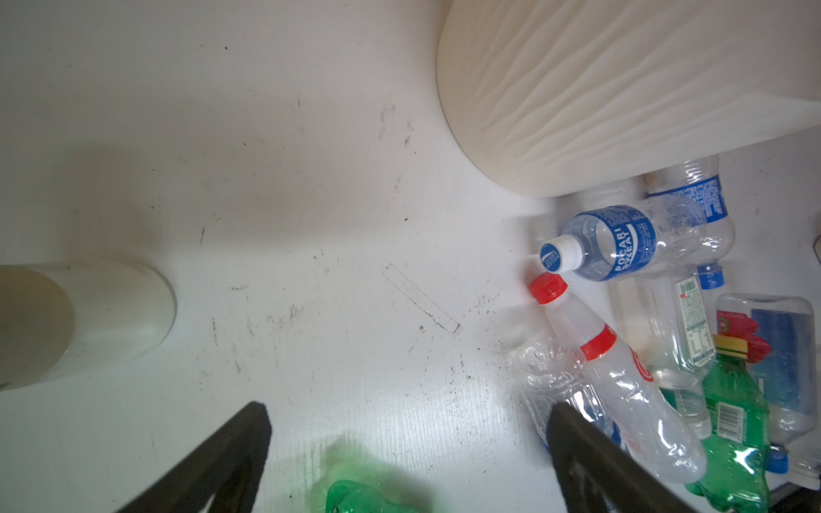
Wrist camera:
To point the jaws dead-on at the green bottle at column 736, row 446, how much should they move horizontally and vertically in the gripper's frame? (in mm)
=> Go 319 mm to the right and 192 mm down.
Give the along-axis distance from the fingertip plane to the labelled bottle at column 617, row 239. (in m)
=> Roughly 0.16 m ahead of the tips.
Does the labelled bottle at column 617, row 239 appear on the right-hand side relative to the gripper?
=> yes
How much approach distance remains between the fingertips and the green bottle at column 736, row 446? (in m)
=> Roughly 0.11 m.
